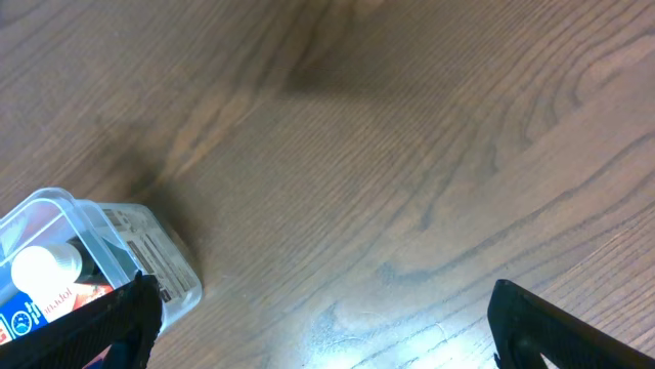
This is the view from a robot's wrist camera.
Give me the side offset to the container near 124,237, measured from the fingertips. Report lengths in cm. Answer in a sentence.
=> Laterally, the container near 124,237 lies away from the gripper tips by 14.8 centimetres left.
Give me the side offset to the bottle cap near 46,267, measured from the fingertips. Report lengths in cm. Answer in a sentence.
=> Laterally, the bottle cap near 46,267 lies away from the gripper tips by 16.8 centimetres left.
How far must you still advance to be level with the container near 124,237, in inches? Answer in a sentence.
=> The remaining forward travel before the fingers are even with the container near 124,237 is 5.2 inches.
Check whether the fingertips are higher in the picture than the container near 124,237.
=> No.
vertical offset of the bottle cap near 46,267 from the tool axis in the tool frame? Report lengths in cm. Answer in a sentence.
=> The up/down offset of the bottle cap near 46,267 from the tool axis, in the gripper's frame, is 5.7 centimetres down.
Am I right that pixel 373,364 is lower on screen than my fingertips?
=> Yes.
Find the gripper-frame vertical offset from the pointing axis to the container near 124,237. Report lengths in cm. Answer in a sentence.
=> The up/down offset of the container near 124,237 from the tool axis, in the tool frame, is 6.6 centimetres down.
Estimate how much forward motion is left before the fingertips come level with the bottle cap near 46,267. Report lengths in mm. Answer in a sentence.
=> Depth-wise, along the approach, the bottle cap near 46,267 lies in front of the fingers by 86 millimetres.
